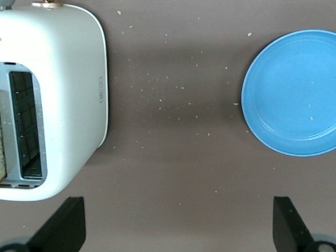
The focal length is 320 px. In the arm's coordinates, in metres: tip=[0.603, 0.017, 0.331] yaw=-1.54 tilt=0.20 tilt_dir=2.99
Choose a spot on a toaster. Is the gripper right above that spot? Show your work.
Toaster: at (58, 88)
Spot straight below the gripper: (201, 60)
Error right in the image ≈ -0.149 m
Error up in the image ≈ 0.006 m, ignoring height (the point only appears below the landing spot because of the viewpoint)
Image right, in the arm's axes = (cos(yaw), sin(yaw)) = (cos(-1.54), sin(-1.54)) = (0.031, -1.000)
Image up, in the arm's axes = (-sin(yaw), cos(yaw)) = (1.000, 0.031)
Move = error right × image right + error up × image up = -0.149 × (0.031, -1.000) + 0.006 × (1.000, 0.031) = (0.001, 0.149) m
Goal = tip + move = (0.603, 0.017) + (0.001, 0.149) = (0.604, 0.166) m
Distance to move = √(0.001² + 0.149²) = 0.149 m
Lined up (within 0.02 m)? 0.149 ≥ 0.02, so no
